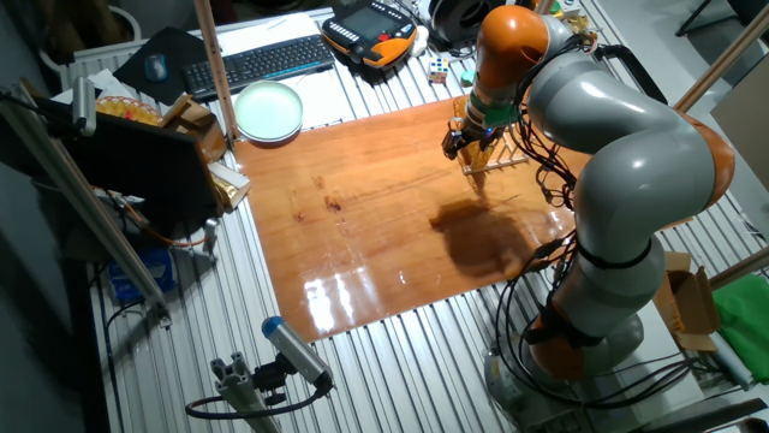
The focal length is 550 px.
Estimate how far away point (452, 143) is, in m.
1.246
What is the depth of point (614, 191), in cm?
70.0
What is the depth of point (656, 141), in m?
0.720
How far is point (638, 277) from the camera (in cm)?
80.3
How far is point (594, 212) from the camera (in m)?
0.728
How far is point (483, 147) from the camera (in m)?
1.343
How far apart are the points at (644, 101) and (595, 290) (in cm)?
29.4
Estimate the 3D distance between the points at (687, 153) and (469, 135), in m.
0.587
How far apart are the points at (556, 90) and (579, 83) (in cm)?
3.5
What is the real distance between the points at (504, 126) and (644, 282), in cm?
55.2
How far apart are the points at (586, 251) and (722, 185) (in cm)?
19.8
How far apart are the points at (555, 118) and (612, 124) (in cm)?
8.2
